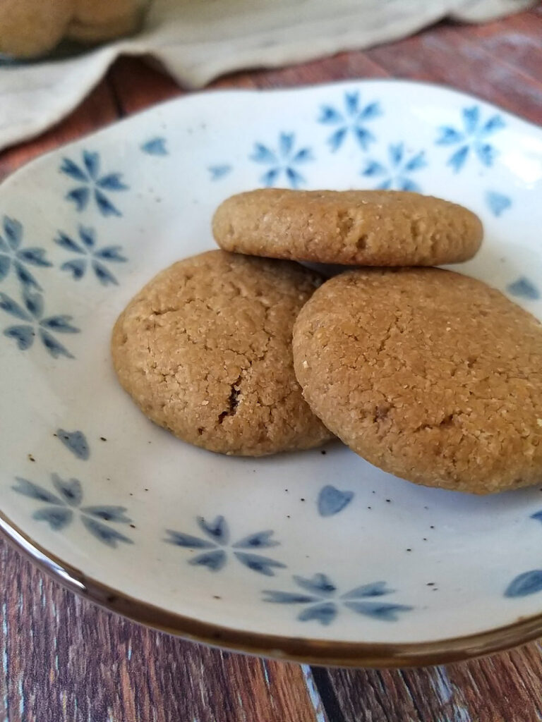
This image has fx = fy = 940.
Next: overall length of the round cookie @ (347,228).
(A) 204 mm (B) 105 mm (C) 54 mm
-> C
